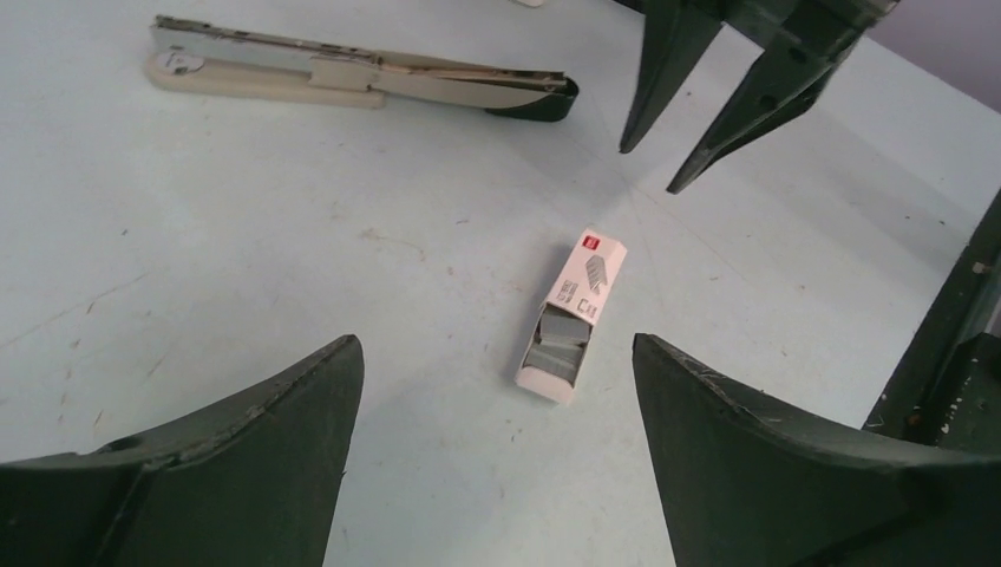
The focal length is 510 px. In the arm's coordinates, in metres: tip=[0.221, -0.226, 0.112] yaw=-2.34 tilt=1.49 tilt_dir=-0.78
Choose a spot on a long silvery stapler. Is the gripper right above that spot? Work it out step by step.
Long silvery stapler: at (214, 59)
Going straight down, the gripper lands at: (460, 453)
Offset right in the picture: about -0.174 m
Offset up in the picture: about 0.238 m
Picture right, in the arm's axes = (cos(yaw), sin(yaw)) = (cos(-2.34), sin(-2.34)) = (-0.696, -0.718)
Picture up, in the arm's axes = (-sin(yaw), cos(yaw)) = (0.718, -0.696)
Move = offset right * picture right + offset up * picture up = -0.174 * (-0.696, -0.718) + 0.238 * (0.718, -0.696) = (0.292, -0.041) m
Target = tip + move = (0.221, -0.226) + (0.292, -0.041) = (0.513, -0.267) m
Length of the move = sqrt(0.292^2 + (-0.041)^2) = 0.295 m
Lined up (within 0.02 m)? 0.295 >= 0.02, so no
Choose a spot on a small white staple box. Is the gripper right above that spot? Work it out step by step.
Small white staple box: at (578, 294)
Going straight down, the gripper lands at: (460, 453)
Offset right in the picture: about 0.059 m
Offset up in the picture: about 0.080 m
Picture right, in the arm's axes = (cos(yaw), sin(yaw)) = (cos(-2.34), sin(-2.34)) = (-0.696, -0.718)
Picture up, in the arm's axes = (-sin(yaw), cos(yaw)) = (0.718, -0.696)
Move = offset right * picture right + offset up * picture up = 0.059 * (-0.696, -0.718) + 0.080 * (0.718, -0.696) = (0.016, -0.098) m
Target = tip + move = (0.221, -0.226) + (0.016, -0.098) = (0.237, -0.324) m
Length of the move = sqrt(0.016^2 + (-0.098)^2) = 0.099 m
Lined up (within 0.02 m)? 0.099 >= 0.02, so no
